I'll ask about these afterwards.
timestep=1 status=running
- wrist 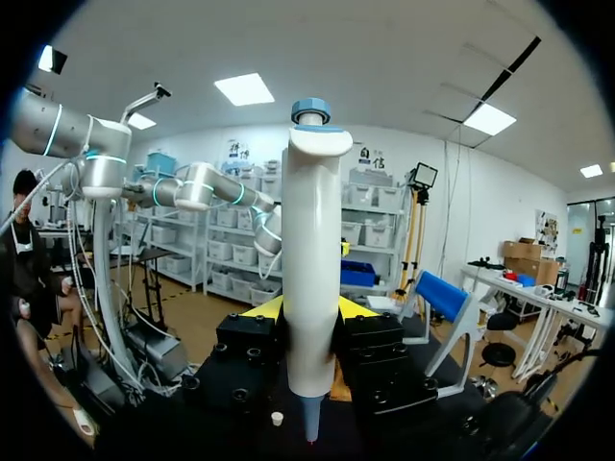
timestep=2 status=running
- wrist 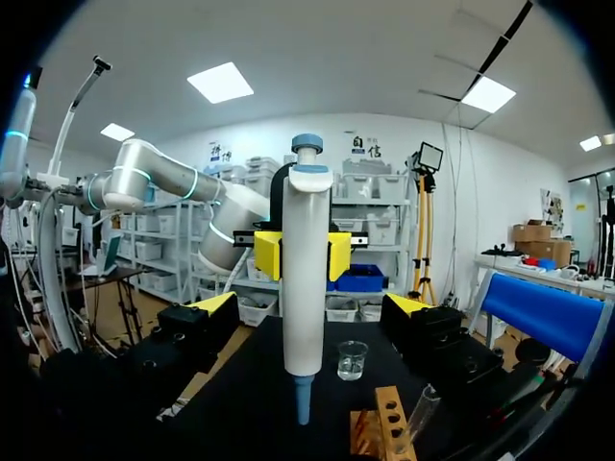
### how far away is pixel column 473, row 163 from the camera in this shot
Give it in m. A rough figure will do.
Estimated at 2.1 m.

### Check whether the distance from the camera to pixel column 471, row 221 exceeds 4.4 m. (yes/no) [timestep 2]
no

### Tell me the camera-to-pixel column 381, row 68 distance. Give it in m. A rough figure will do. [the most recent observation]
It's 1.4 m away.

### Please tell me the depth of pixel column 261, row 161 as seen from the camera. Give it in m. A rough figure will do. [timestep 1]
Around 2.8 m.

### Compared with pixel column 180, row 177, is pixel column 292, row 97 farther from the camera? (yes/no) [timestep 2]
yes

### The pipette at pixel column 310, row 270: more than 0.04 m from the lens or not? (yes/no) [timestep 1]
yes

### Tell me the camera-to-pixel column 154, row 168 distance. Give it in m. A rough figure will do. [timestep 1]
It's about 2.6 m away.

